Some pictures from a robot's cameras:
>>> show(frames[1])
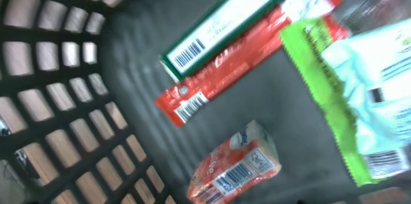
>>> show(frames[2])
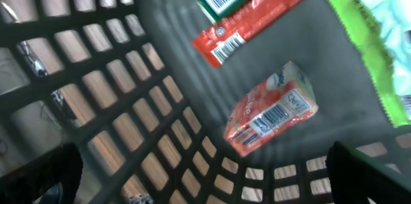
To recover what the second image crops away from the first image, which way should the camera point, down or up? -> up
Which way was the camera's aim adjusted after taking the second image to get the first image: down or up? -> up
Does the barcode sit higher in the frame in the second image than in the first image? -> yes
